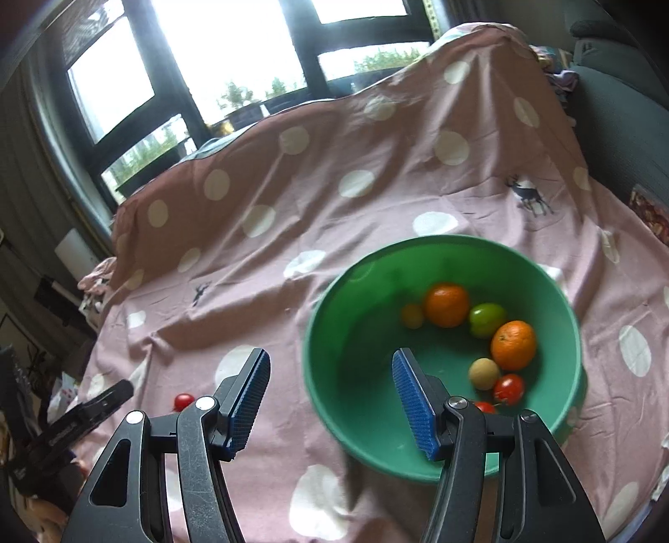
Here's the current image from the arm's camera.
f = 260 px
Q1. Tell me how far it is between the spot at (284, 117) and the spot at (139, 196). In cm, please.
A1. 43.8cm

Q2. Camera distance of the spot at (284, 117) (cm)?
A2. 48.3cm

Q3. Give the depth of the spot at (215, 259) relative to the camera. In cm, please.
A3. 46.1cm

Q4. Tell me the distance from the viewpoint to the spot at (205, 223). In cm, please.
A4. 53.3cm

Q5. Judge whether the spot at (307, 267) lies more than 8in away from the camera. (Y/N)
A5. Y

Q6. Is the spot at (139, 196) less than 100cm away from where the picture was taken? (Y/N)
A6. Y

